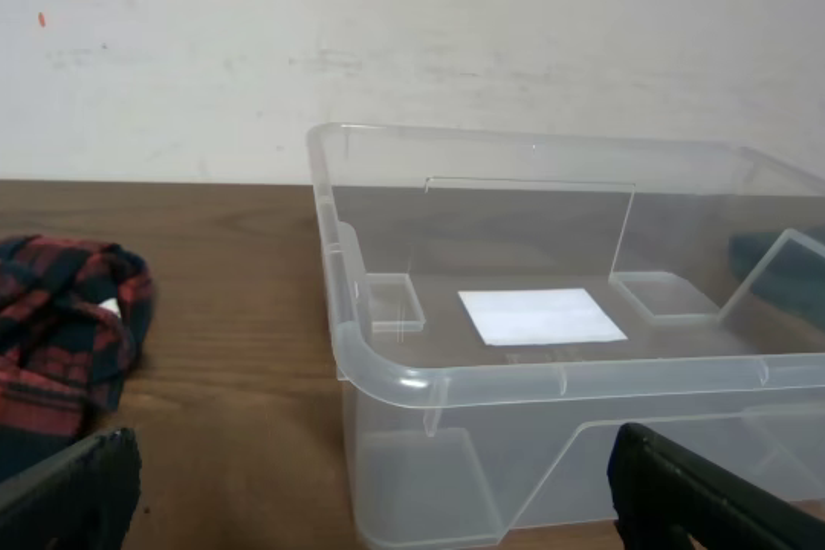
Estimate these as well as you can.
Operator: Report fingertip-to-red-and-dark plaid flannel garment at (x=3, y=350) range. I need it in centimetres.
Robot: 27.4
